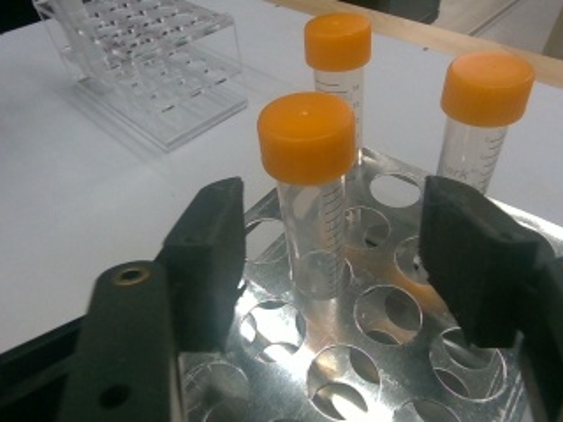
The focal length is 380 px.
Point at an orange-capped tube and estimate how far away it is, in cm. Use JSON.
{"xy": [488, 83], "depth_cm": 9.3}
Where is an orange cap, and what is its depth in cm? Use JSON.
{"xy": [307, 120], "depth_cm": 7.9}
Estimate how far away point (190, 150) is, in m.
0.28
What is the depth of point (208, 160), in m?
0.27
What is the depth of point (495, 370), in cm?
9.9
